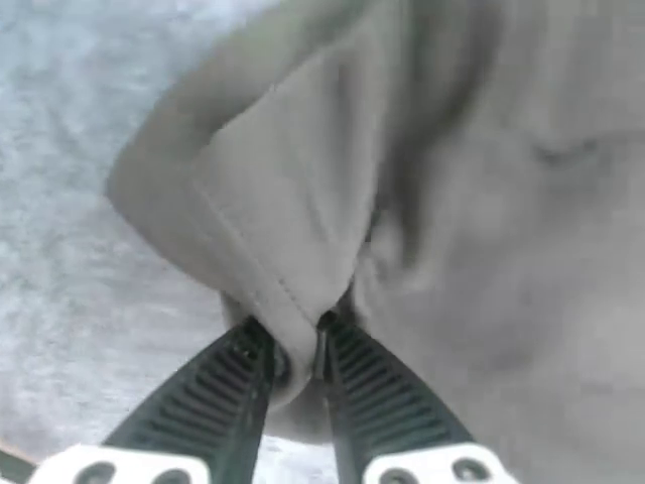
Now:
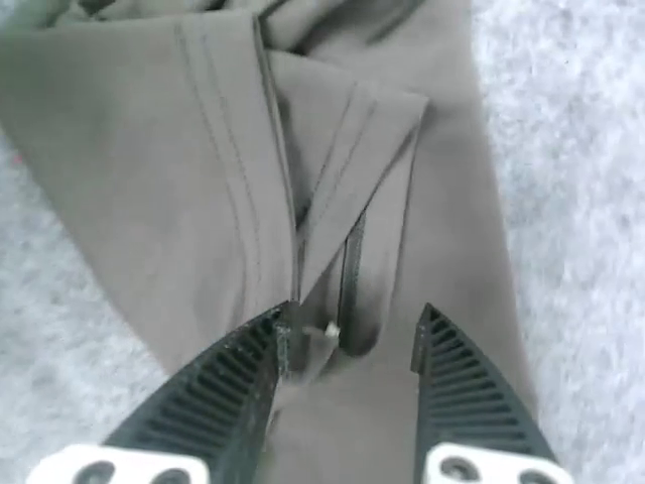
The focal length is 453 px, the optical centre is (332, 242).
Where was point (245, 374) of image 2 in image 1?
on the gripper
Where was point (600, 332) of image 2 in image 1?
out of view
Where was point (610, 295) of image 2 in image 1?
out of view
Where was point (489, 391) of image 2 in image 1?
on the gripper
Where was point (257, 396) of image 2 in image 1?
on the gripper
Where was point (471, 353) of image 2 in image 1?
on the gripper
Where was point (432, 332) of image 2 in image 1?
on the gripper
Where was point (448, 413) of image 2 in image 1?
on the gripper
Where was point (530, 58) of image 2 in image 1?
out of view
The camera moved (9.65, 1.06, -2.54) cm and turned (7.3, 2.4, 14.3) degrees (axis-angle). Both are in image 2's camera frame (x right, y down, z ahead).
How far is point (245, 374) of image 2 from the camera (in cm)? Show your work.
Match in image 1: it moves with the camera, so can't triangulate
Depth by eye ≈ 10.0 cm
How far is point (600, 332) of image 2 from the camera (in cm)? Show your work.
Match in image 1: out of view, so can't triangulate
Depth by eye ≈ 19.4 cm
